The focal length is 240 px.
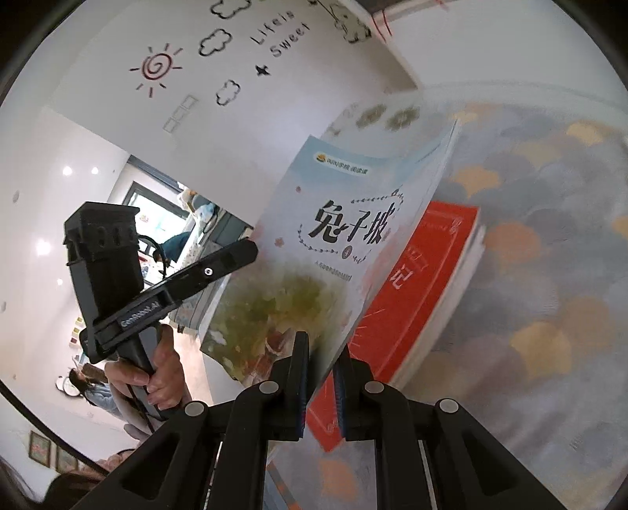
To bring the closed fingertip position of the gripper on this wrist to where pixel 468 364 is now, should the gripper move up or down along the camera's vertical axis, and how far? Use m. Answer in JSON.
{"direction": "down", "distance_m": 0.030}

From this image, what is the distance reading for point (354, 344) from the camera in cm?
19.3

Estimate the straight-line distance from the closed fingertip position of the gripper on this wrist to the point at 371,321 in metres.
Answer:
0.08

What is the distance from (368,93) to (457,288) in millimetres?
1837

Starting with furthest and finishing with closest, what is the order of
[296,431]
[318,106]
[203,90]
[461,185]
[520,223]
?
[318,106] > [203,90] > [461,185] > [520,223] > [296,431]

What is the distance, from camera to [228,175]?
1.33m

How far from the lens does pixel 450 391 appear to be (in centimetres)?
14.5

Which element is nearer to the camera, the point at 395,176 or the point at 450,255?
the point at 395,176

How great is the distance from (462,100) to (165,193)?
436.6cm

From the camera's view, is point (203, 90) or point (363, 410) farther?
point (203, 90)

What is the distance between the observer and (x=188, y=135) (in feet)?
3.60

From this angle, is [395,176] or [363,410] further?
[395,176]

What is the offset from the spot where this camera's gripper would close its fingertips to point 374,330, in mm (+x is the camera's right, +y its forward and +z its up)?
(46, 56, -8)

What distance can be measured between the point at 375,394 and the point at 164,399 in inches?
7.74

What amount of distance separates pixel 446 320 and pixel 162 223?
4.52m

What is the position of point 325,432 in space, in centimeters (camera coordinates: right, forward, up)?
(0.9, 18.8, -14.4)

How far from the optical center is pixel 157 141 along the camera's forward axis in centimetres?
101.1

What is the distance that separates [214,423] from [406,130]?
43.1 cm

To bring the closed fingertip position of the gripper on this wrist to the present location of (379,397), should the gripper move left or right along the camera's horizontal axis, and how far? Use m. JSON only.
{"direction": "right", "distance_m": 0.020}

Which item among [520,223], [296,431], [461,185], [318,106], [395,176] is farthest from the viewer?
[318,106]

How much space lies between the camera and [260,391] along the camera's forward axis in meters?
0.08

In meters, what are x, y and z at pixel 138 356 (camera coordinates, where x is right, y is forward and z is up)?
(-0.145, 0.150, -0.067)

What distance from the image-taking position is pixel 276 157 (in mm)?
1402

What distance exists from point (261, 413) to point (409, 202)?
107 mm

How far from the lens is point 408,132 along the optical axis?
32.1 centimetres

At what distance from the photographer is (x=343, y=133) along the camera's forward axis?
495 millimetres

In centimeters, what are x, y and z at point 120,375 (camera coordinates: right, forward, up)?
(-16.1, 13.8, -8.3)
